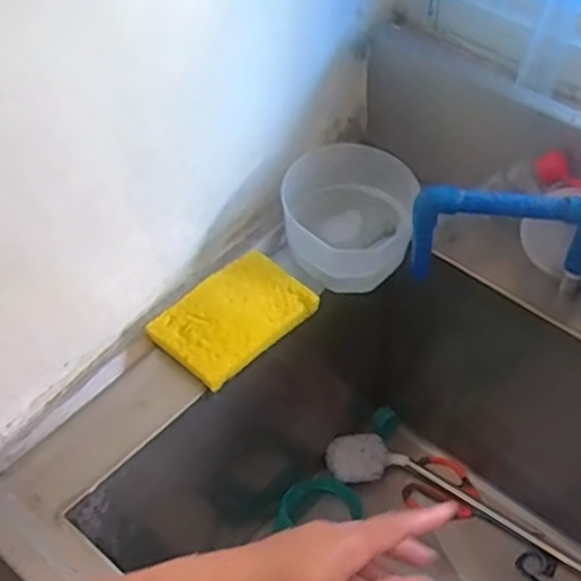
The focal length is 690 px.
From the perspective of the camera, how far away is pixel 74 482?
0.603 m

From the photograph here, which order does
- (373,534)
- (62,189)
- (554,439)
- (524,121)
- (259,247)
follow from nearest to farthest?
(373,534)
(62,189)
(524,121)
(259,247)
(554,439)

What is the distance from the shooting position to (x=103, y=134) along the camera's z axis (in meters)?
0.579

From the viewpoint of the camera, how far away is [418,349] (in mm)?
1031

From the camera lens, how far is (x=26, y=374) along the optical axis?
1.990 ft

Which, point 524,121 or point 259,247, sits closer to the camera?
point 524,121

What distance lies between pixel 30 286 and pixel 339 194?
33.8 centimetres

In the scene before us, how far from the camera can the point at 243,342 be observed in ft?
2.145

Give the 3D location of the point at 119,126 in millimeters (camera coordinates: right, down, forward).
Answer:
(-132, -124, 593)

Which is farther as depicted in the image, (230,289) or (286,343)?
(286,343)

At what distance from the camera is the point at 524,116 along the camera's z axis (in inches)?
26.81

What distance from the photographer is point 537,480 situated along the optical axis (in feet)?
3.172

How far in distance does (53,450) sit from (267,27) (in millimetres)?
440

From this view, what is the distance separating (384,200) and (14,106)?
16.08 inches

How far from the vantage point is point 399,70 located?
29.46 inches

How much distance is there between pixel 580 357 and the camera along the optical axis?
0.971 m

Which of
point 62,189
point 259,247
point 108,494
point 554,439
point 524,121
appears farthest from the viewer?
point 554,439

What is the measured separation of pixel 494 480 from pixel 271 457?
343 millimetres

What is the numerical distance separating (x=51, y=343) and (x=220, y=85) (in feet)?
0.926

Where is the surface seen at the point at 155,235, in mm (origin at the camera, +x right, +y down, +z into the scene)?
(-123, -46, 678)

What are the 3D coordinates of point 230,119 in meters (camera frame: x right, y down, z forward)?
(-0.055, -0.158, 0.711)

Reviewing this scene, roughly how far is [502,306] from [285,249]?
401 mm

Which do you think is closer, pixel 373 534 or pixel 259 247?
pixel 373 534
